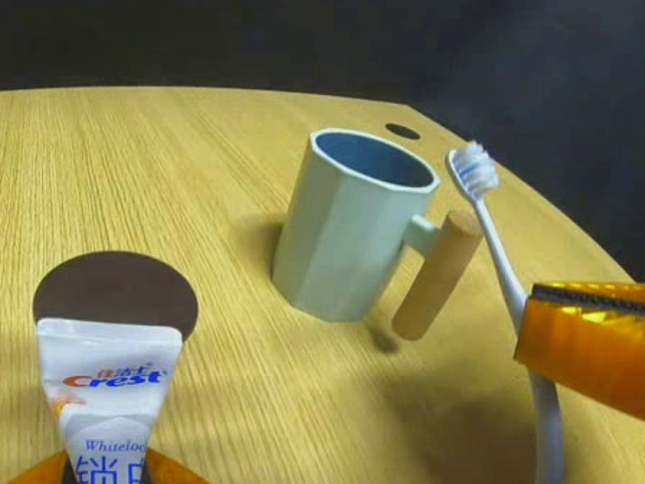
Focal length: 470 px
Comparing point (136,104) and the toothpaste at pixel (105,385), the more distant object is point (136,104).
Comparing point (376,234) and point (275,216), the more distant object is point (275,216).
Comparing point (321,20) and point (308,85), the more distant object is point (308,85).
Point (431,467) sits 233 mm from the camera.
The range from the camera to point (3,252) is 247 mm.
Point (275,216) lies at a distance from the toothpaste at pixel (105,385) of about 278 mm.
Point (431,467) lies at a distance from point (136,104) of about 473 mm.
